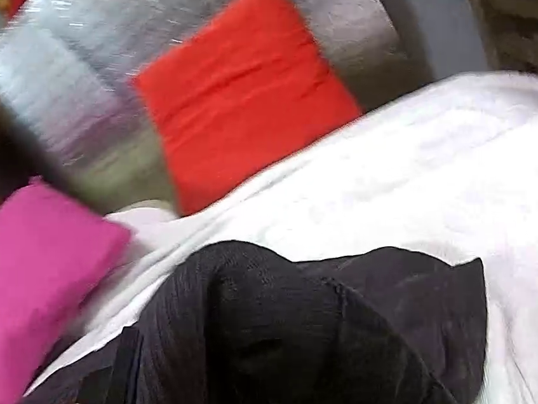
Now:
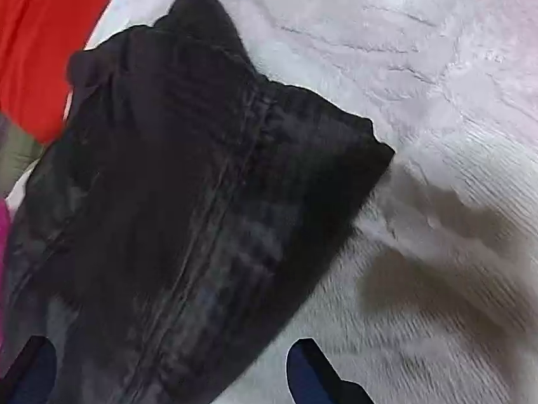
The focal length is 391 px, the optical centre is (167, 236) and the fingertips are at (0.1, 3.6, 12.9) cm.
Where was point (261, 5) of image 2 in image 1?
[508, 325]
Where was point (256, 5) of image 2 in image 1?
[504, 321]
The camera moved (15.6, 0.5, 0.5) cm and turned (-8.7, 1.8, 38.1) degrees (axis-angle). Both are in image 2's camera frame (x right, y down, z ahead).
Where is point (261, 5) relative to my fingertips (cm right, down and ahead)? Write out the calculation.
Same point in image 1: (508, 325)
Lens distortion: too large to triangulate
Depth by eye ≈ 18.9 cm
Right of the camera ≈ 5.3 cm
Down from the camera ≈ -13.1 cm
Offset = (right, down, depth) - fingertips = (5.3, -13.1, 18.9) - (0.1, 3.6, 12.9) = (5.2, -16.7, 6.0) cm
Between the fingers? no
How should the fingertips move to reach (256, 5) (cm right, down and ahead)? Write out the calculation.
Same point in image 1: (504, 321)
Lens distortion: too large to triangulate
Depth by eye ≈ 19.2 cm
Right of the camera ≈ 5.1 cm
Down from the camera ≈ -13.2 cm
Offset = (right, down, depth) - fingertips = (5.1, -13.2, 19.2) - (0.1, 3.6, 12.9) = (5.0, -16.8, 6.3) cm
Between the fingers? no
